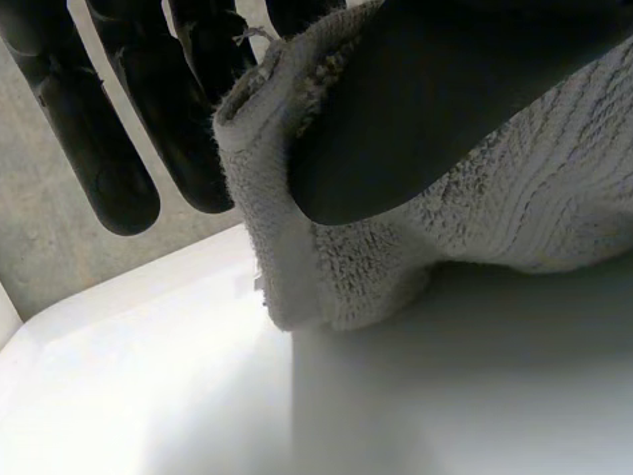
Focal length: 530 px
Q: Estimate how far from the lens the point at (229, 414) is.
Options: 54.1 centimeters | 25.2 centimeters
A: 25.2 centimeters
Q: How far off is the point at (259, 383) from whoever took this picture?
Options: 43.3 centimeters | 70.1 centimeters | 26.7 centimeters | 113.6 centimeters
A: 26.7 centimeters
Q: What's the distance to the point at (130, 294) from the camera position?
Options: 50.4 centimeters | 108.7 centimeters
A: 50.4 centimeters
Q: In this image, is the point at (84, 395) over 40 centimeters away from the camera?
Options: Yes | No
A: No
